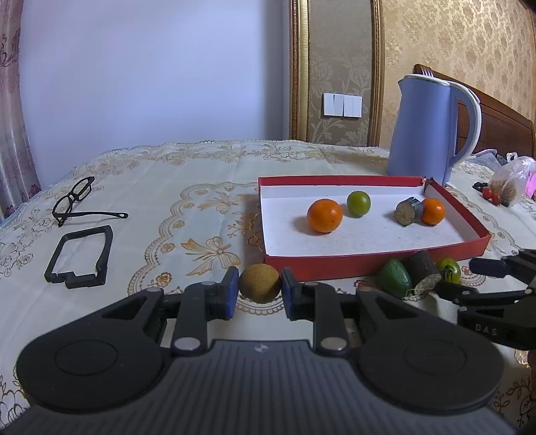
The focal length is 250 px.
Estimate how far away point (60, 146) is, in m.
0.827
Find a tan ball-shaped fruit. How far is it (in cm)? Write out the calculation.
Location: (259, 283)
Edge pixels: (259, 263), (259, 303)
Size in pixels = 303 - 263 = 40 px
Real size ~ 2.2 cm
Distance = focal length * real size / size in pixels = 250 * 2.2 / 40 = 13.8 cm
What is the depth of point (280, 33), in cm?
79.6
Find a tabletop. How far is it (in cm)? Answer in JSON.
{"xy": [150, 187], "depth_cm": 43.9}
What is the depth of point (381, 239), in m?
0.292
